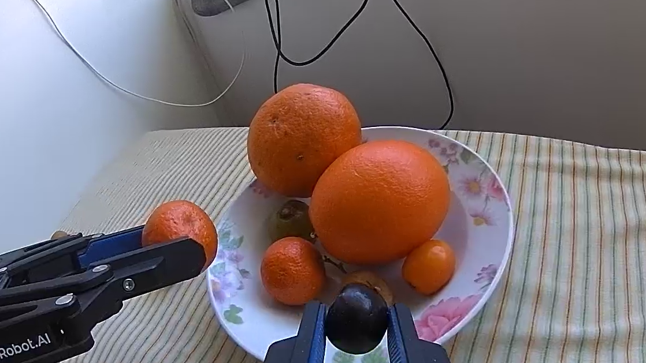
[request] Based on the image, is the small dark fruit located at <357, 315> less than 4 cm across? (yes/no)
[reply] Yes
[request] State whether the flowered white plate located at <476, 227> lies to the right or left of the small dark fruit located at <357, 315> as seen in the image.
[reply] Right
[request] Does moving the small dark fruit located at <357, 315> to where the flowered white plate located at <476, 227> is mean moving it farther from the camera or closer to the camera?
[reply] Farther
[request] Should the flowered white plate located at <476, 227> go down or up in the frame in order to reach the small dark fruit located at <357, 315>?
[reply] Down
